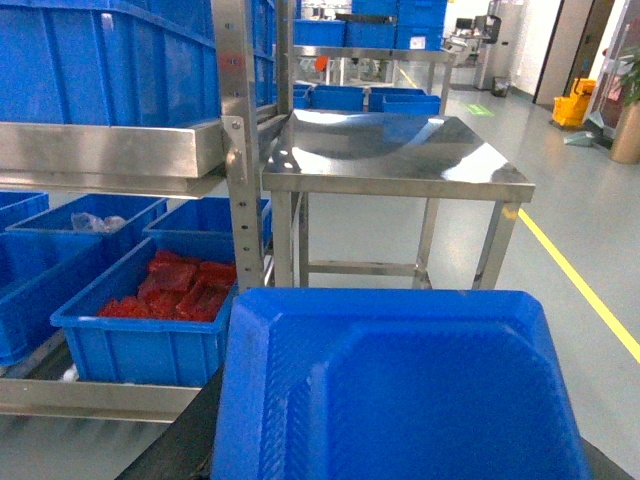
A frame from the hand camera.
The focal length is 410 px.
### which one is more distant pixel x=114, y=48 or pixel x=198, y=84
pixel x=198, y=84

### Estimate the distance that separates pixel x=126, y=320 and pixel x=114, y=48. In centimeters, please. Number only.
51.6

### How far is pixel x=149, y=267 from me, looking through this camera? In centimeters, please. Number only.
120.0

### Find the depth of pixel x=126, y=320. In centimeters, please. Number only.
81.9

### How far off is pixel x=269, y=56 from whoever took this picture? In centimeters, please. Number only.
122.8

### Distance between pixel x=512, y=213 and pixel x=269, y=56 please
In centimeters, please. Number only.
85.7

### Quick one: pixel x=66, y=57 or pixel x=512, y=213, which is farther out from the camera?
pixel x=512, y=213

